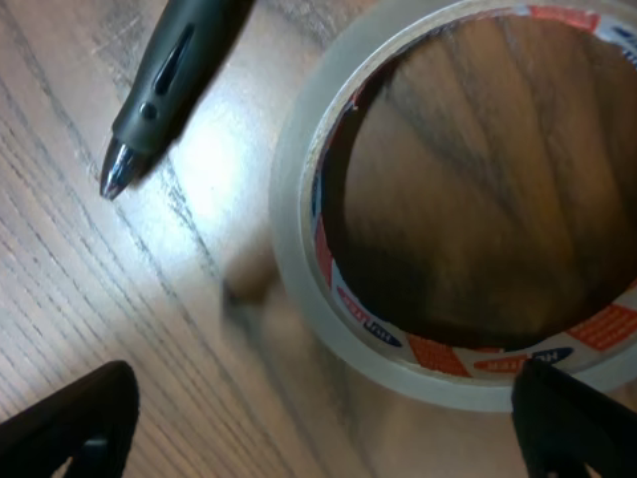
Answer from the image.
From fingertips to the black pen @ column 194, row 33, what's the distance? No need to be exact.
8 centimetres.

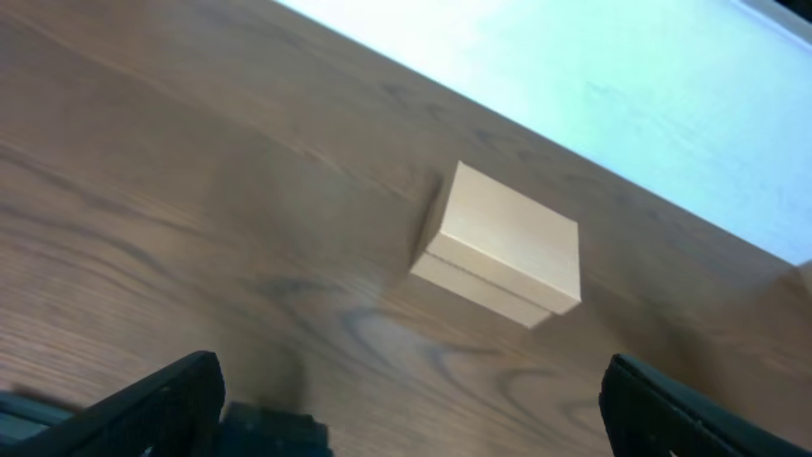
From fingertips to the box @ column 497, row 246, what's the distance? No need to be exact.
42 centimetres.

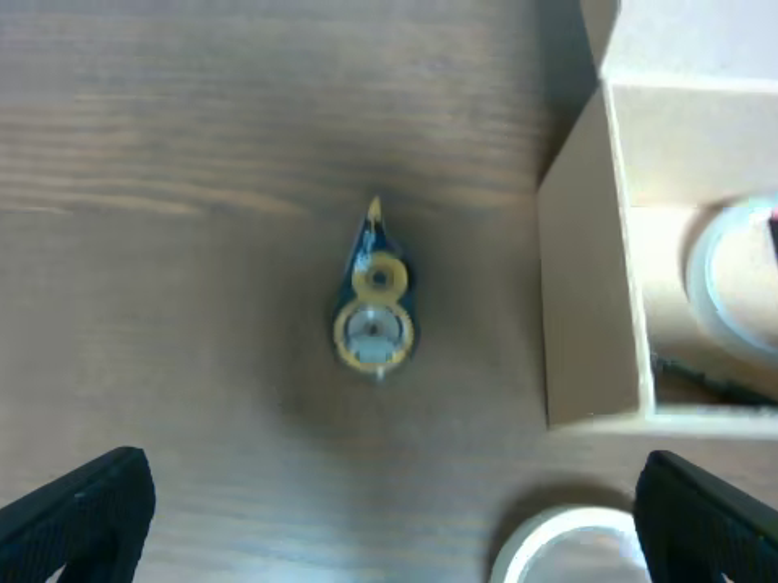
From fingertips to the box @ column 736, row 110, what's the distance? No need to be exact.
23 centimetres.

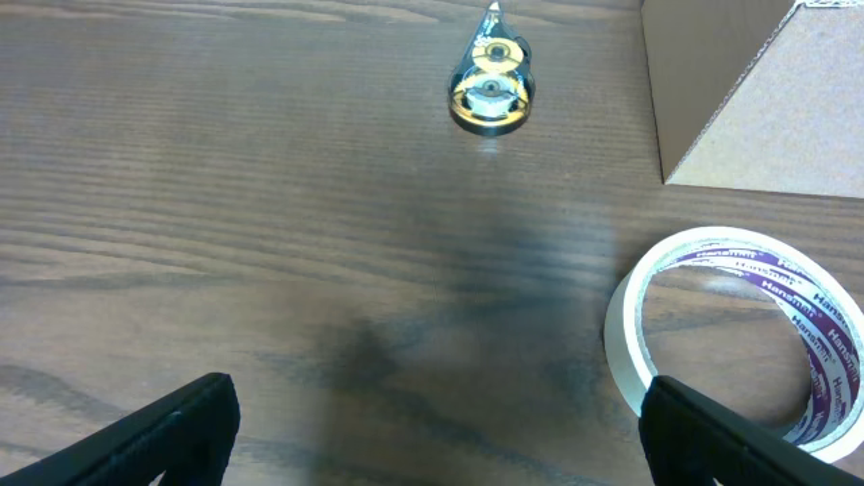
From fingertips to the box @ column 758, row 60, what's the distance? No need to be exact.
16 centimetres.

